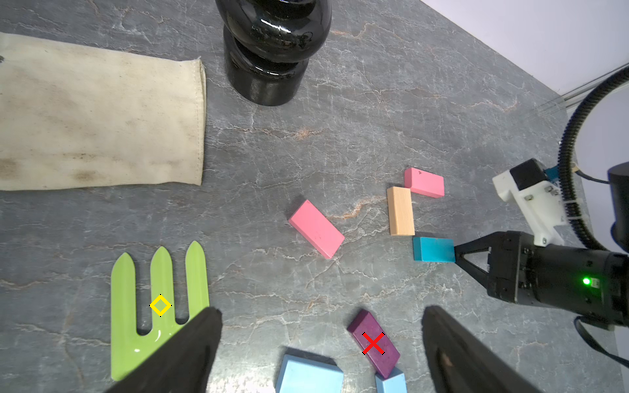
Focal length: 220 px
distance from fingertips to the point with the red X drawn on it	18.3 centimeters
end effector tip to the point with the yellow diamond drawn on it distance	16.4 centimeters
